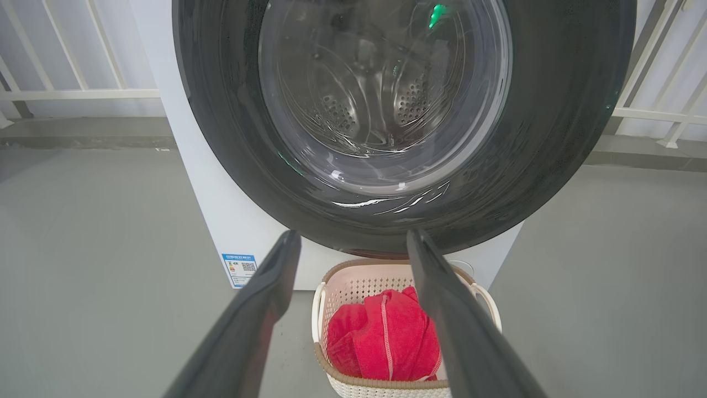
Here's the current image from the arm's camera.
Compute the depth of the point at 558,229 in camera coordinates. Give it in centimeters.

82.1 centimeters.

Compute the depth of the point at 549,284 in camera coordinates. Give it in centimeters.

65.2 centimeters.

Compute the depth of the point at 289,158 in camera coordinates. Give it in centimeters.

41.0 centimeters.

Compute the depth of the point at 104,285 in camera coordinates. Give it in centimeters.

62.6 centimeters.

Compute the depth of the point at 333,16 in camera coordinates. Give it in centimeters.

35.0 centimeters.

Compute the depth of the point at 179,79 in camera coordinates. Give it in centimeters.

36.1 centimeters.

